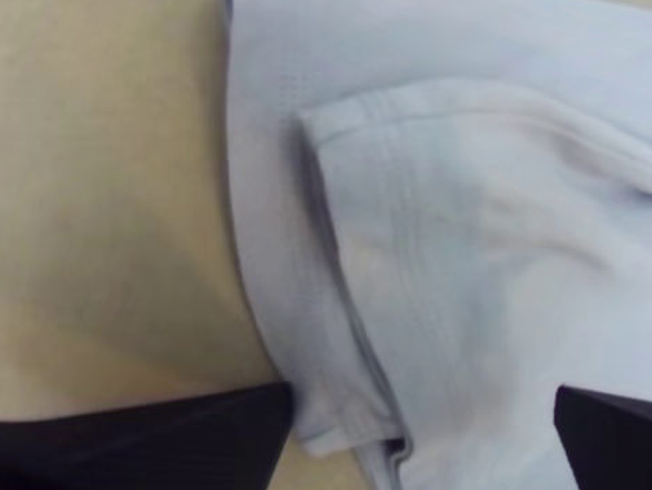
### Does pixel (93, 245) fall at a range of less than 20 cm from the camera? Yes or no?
yes

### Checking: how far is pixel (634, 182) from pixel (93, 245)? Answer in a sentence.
The estimated distance from pixel (93, 245) to pixel (634, 182) is 15.7 cm.

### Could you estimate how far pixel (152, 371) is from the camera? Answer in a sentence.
The depth of pixel (152, 371) is 11.1 cm.

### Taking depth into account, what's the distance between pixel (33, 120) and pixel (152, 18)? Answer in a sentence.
The real-world distance between pixel (33, 120) and pixel (152, 18) is approximately 4.1 cm.

